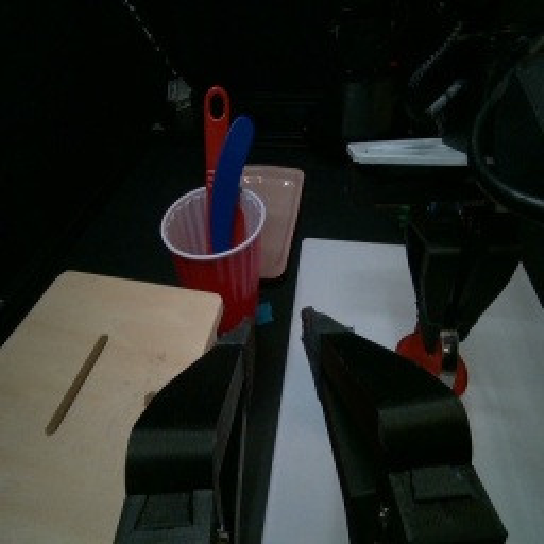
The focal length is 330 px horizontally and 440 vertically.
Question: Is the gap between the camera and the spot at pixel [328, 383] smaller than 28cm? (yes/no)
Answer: yes

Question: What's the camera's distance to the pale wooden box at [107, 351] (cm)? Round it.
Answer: 22cm

